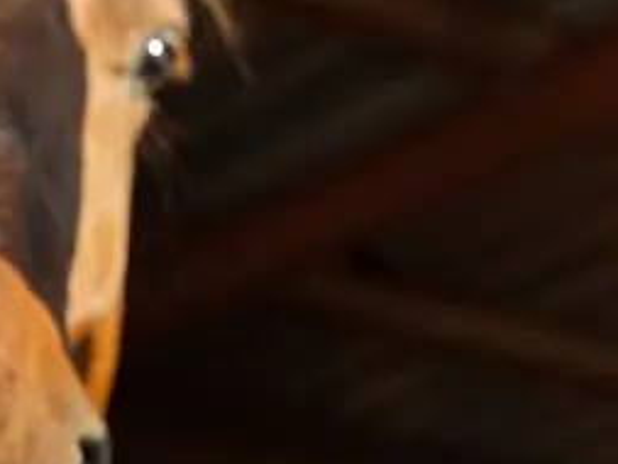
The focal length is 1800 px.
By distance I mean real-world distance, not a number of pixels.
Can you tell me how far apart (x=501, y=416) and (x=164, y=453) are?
750 millimetres

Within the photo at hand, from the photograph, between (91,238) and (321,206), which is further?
(321,206)

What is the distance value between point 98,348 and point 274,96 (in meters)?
1.25

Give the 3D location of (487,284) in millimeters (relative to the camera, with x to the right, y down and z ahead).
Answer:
(328, 97, 3319)

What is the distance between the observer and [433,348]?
139 inches

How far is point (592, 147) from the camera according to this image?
2956 millimetres

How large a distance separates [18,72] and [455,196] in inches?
64.4

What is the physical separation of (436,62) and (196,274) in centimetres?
62

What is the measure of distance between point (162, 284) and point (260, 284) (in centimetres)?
17

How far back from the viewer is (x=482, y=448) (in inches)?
151

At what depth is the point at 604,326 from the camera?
3413 millimetres

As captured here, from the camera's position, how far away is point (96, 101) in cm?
143

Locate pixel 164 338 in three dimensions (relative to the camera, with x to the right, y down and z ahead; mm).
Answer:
(-254, 187, 3158)

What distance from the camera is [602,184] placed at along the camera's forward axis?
3.03 metres

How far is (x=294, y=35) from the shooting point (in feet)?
8.31

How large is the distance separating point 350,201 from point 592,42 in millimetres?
458

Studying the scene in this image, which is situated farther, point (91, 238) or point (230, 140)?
point (230, 140)

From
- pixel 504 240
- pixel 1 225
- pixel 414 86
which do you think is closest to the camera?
pixel 1 225

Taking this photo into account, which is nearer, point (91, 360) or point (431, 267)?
point (91, 360)

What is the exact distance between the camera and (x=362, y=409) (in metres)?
3.70

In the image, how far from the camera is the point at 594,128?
2.63 meters

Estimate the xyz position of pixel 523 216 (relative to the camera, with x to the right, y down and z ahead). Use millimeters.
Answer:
(370, -27, 3122)

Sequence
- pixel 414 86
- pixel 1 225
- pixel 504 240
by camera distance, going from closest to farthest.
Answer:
pixel 1 225, pixel 414 86, pixel 504 240
